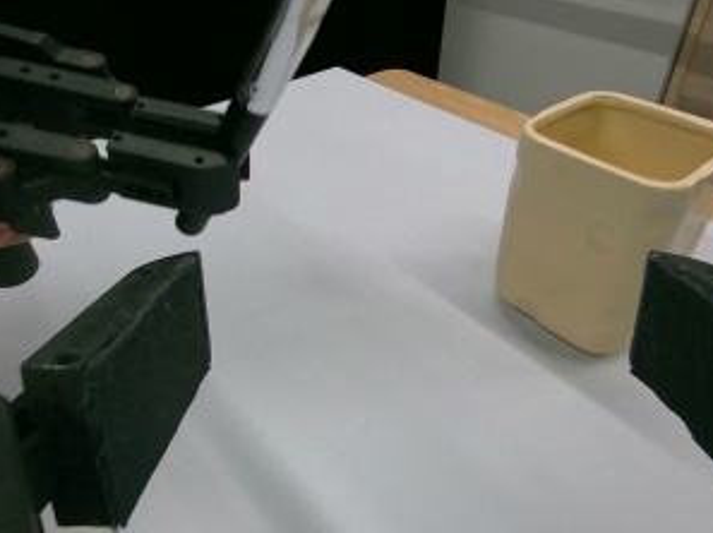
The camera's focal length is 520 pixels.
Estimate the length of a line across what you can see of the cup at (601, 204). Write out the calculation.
Physical size: about 12.9 cm
Edge pixels: (544, 328), (650, 102)
Size in pixels = sqrt((650 - 544)^2 + (328 - 102)^2) = 250 px
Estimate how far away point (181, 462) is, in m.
0.231
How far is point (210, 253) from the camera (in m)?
0.350
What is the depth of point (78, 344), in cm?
6.3
